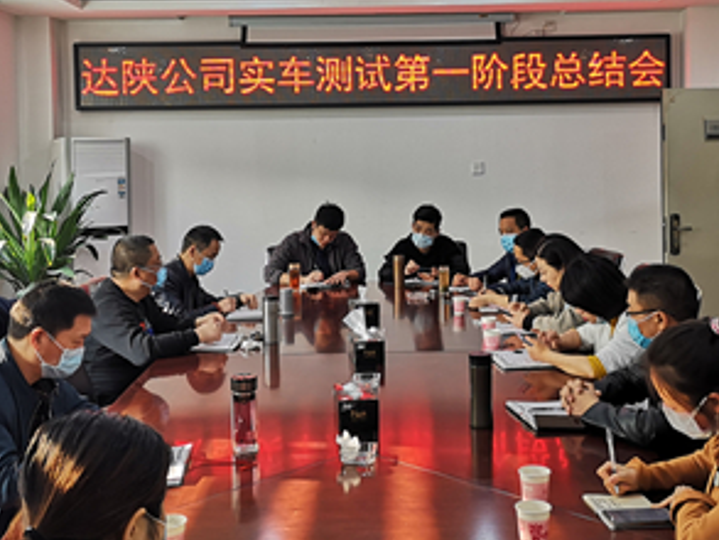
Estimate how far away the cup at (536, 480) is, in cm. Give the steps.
Opposite edges: (534, 464), (534, 500)
Real span ≈ 8.7 cm
Span in pixels = 500 - 464 = 36 px
Focal length ≈ 970 px
Distance from the camera = focal length · real span / span in pixels = 970 · 8.7 / 36 = 234.4 cm
